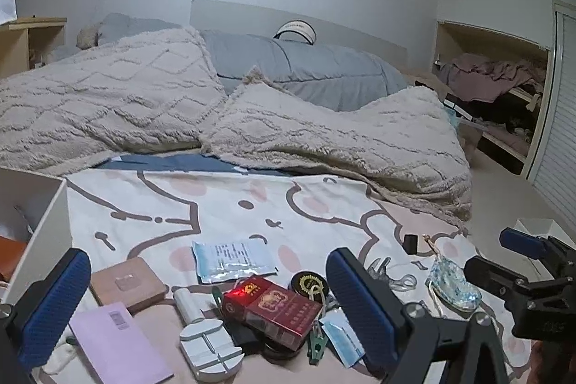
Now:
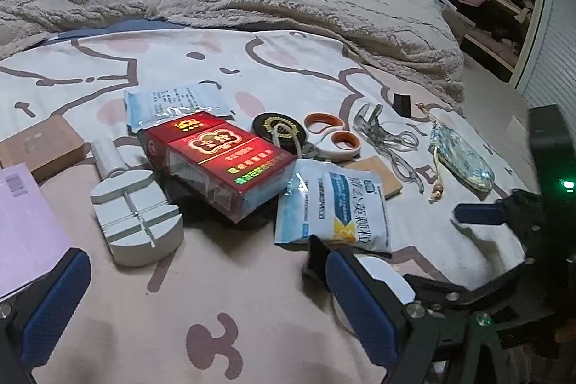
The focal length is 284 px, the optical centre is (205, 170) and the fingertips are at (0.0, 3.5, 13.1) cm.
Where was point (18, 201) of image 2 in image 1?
[122, 333]
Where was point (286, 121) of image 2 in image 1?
[315, 279]
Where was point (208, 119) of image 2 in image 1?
[261, 282]
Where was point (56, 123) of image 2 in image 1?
[139, 266]
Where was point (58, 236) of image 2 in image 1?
[155, 357]
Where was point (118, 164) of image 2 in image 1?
[197, 312]
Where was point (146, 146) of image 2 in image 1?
[220, 303]
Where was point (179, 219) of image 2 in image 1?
[243, 356]
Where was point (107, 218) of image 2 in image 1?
[193, 352]
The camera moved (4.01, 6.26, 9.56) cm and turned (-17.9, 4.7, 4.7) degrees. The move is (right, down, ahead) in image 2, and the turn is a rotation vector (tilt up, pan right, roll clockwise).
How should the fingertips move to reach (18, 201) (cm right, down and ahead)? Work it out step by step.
Match in image 1: (122, 333)
Lens distortion: too large to triangulate
Estimated depth ≈ 16.2 cm
Right of the camera ≈ -12.8 cm
Down from the camera ≈ 2.1 cm
Offset = (right, down, depth) - fingertips = (-12.8, 2.1, 16.2) - (0.0, 3.5, 13.1) = (-12.8, -1.4, 3.1) cm
Between the fingers? no
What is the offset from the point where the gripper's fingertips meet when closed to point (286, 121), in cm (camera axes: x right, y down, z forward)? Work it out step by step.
Match in image 1: (315, 279)
Lens distortion: too large to triangulate
Estimated depth ≈ 24.5 cm
Right of the camera ≈ 7.2 cm
Down from the camera ≈ -4.4 cm
Offset = (right, down, depth) - fingertips = (7.2, -4.4, 24.5) - (0.0, 3.5, 13.1) = (7.2, -7.9, 11.4) cm
Between the fingers? no
